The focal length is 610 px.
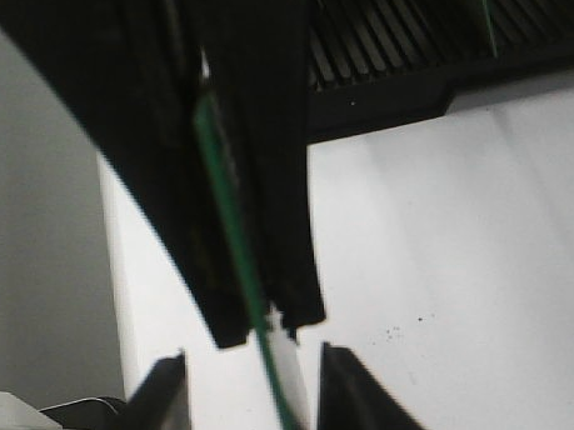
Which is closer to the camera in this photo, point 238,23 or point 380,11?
point 238,23

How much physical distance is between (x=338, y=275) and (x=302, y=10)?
0.243 metres

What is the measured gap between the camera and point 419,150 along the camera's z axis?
13.88 inches

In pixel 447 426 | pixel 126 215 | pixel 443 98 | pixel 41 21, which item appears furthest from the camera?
pixel 443 98

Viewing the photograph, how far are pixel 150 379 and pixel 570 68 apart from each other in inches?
13.27

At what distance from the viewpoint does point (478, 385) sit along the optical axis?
0.283 meters

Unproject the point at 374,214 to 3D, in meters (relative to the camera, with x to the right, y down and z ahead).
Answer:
(0.046, 0.000, 0.331)

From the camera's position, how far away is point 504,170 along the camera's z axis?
34.5 centimetres

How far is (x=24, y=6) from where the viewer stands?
0.074 meters

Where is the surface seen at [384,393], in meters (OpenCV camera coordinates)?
(0.015, 0.027, 0.095)

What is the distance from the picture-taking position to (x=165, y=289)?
306 millimetres

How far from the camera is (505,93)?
0.374 m

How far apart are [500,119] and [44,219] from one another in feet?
3.106

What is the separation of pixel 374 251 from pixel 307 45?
248 mm

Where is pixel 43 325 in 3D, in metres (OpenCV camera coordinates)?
(-0.411, 0.187, 1.013)

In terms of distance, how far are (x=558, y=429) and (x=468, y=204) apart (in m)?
0.117

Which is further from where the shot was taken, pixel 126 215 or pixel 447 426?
pixel 126 215

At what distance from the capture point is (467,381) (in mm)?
284

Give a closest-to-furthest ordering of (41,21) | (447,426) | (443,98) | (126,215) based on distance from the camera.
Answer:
1. (41,21)
2. (447,426)
3. (126,215)
4. (443,98)

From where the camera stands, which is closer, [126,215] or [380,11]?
[126,215]

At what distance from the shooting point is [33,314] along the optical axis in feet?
3.358

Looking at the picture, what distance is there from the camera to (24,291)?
3.429 feet

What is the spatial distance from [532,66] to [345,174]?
0.119m
